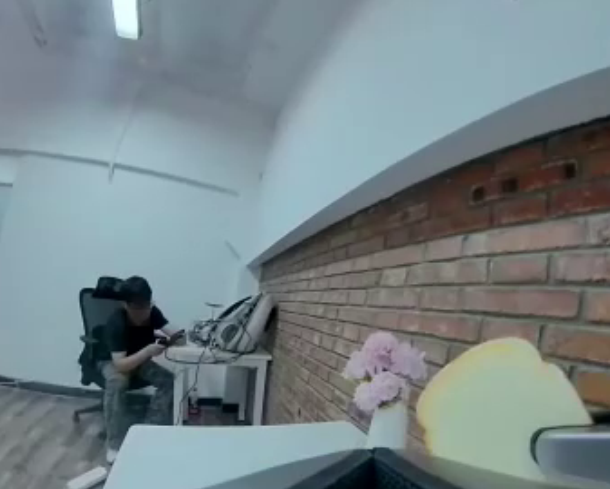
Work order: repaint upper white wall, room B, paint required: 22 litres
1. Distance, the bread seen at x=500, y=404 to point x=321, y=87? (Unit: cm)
179.5 cm or so.
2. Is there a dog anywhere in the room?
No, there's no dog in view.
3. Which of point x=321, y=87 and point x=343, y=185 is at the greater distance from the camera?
Farther: point x=321, y=87
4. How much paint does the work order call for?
The work order calls for 22 litres of paint.
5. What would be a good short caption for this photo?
Seated person in a brick-walled room
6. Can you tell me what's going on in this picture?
A person in dark clothes sits in an office chair beside a cluttered white table, looking down at something in their hands, with a brick wall, pink flowers and a bread-shaped object closer to the camera.
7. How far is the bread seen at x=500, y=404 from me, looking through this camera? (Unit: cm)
Approximately 11.9 cm.
